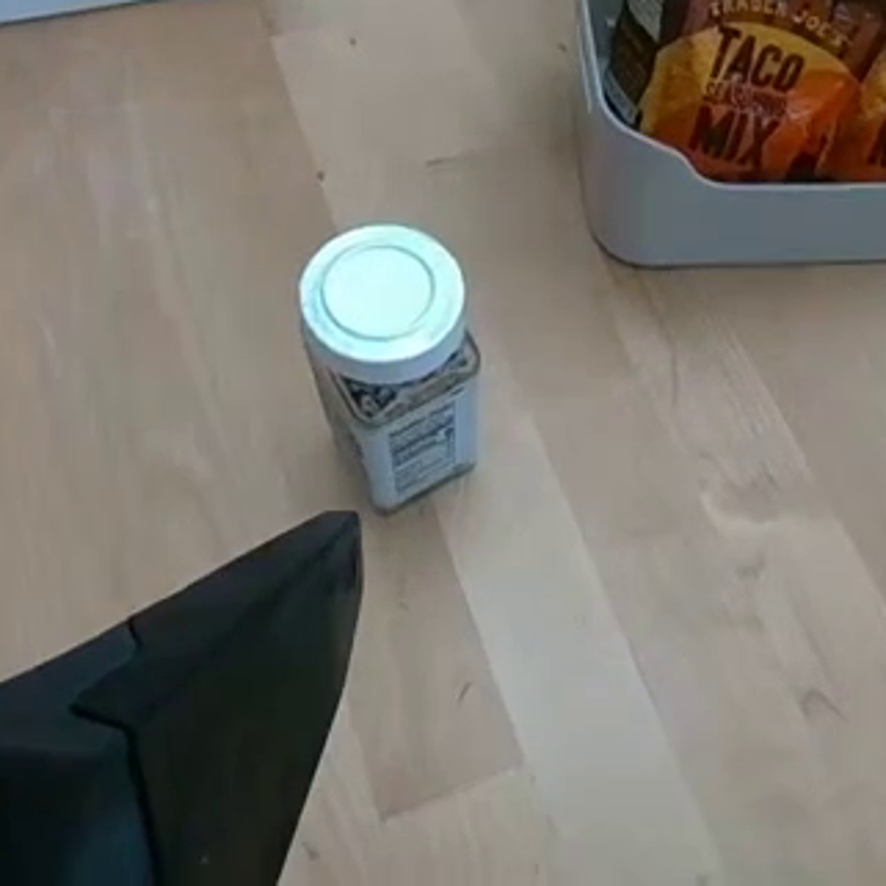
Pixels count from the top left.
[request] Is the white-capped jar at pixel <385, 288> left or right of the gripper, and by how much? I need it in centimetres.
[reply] Left by 5.4 cm
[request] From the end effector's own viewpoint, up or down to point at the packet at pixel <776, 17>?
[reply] Up
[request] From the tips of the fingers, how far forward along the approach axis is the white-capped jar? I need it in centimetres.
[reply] Approximately 13.9 cm
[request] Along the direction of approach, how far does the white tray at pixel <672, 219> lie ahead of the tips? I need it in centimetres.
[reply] Approximately 25.1 cm
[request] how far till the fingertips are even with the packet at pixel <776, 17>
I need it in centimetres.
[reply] Approximately 24.5 cm
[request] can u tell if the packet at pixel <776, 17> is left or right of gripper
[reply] Right
